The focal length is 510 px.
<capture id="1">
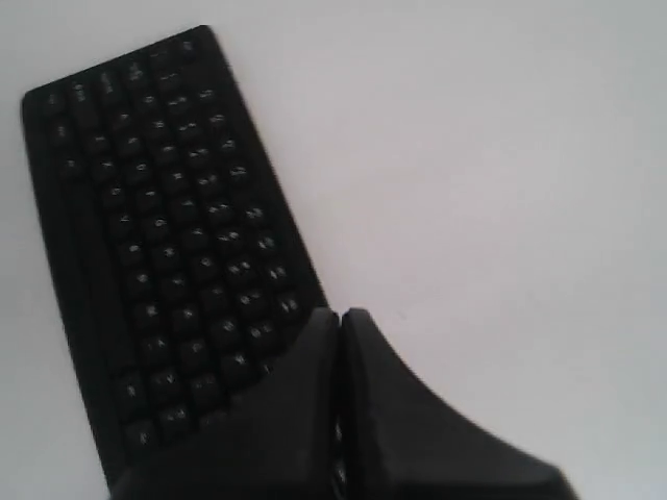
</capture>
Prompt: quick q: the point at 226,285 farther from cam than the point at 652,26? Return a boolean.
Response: false

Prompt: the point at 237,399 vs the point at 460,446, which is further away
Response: the point at 237,399

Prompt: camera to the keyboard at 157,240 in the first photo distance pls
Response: about 30 centimeters

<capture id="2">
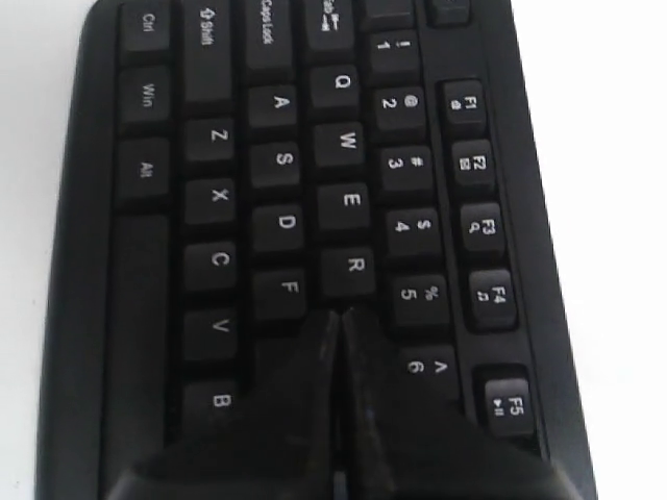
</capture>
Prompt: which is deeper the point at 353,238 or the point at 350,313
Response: the point at 353,238

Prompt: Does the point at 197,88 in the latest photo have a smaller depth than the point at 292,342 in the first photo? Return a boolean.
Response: true

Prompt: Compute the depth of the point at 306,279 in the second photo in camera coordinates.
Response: about 14 centimeters

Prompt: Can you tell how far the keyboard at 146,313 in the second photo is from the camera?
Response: about 14 centimeters

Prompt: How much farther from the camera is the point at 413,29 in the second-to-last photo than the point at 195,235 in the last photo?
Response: 20 centimeters

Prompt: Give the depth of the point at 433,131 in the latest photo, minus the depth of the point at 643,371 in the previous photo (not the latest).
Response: -13 centimeters

